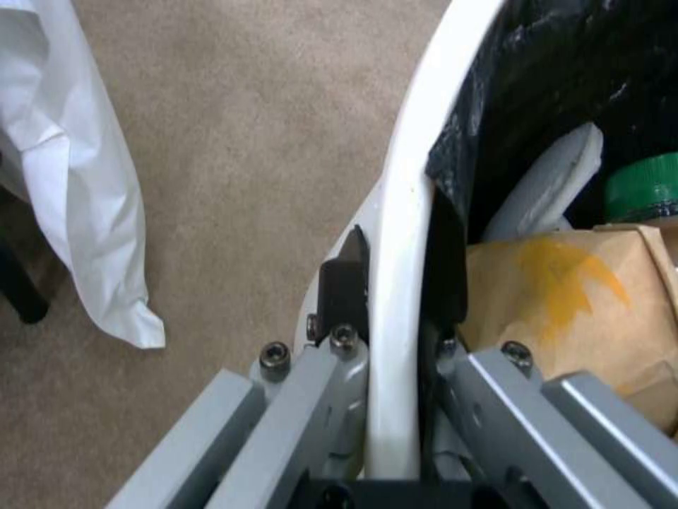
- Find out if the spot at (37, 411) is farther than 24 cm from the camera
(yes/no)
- yes
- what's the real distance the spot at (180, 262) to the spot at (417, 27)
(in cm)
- 85.6 cm
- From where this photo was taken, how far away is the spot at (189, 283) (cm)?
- 47.2 cm
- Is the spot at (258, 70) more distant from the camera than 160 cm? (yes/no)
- no
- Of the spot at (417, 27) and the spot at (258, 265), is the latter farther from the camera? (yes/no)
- no
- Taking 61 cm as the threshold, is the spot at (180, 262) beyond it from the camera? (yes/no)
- no
